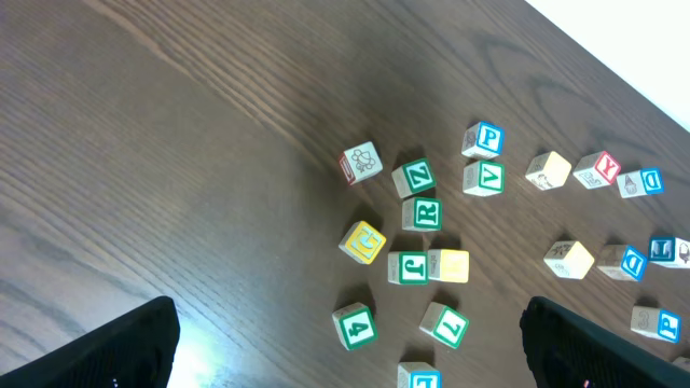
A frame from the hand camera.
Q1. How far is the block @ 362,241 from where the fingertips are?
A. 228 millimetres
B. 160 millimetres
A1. A.

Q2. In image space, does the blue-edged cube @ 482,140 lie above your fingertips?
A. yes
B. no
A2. A.

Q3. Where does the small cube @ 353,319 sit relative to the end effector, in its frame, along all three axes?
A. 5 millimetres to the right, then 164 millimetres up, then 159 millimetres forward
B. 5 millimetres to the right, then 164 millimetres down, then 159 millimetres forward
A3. B.

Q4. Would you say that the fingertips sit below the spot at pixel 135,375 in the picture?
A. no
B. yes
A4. A.

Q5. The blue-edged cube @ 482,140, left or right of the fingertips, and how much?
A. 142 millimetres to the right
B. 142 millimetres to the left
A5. A.

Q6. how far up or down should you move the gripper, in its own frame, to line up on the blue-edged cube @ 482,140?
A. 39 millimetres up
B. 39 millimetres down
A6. B.

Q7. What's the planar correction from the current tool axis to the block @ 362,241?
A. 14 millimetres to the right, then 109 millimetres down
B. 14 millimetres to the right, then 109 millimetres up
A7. A.

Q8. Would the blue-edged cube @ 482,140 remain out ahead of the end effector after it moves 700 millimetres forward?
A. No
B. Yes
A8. A.

